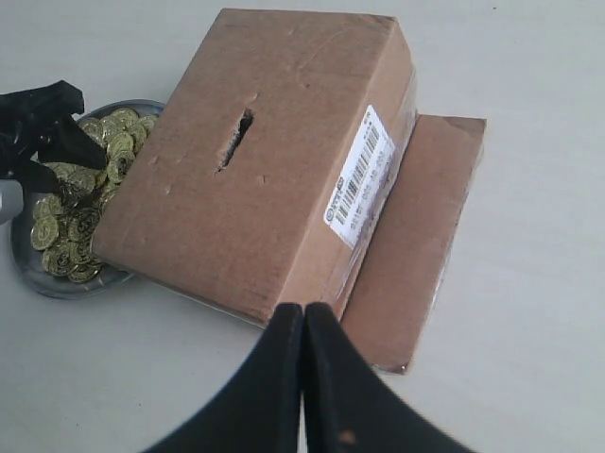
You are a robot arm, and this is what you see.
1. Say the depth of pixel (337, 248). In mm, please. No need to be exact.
I'd say 266 mm.
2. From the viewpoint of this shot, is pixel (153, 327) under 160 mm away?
no
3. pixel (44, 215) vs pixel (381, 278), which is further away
Pixel (44, 215) is deeper.
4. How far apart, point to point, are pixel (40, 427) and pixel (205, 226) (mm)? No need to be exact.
Around 238 mm, point to point.
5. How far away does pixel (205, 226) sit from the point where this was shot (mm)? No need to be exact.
259 mm or so.
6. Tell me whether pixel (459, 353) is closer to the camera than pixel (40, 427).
yes
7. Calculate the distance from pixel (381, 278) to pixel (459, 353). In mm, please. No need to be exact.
I get 67 mm.
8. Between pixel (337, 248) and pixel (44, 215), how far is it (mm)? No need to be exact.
Straight line: 317 mm.
